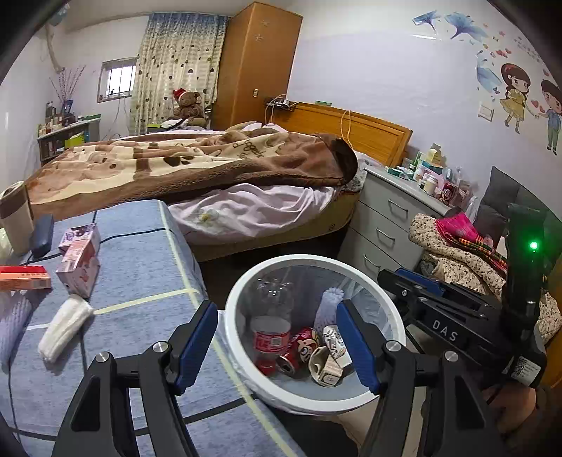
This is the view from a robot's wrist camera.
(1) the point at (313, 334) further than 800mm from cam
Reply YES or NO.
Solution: NO.
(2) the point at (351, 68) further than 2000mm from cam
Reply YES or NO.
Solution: NO.
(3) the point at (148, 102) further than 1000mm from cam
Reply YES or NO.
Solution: YES.
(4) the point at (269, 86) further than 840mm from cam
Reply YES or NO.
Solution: YES.
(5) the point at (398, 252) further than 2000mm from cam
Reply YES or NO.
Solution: NO.
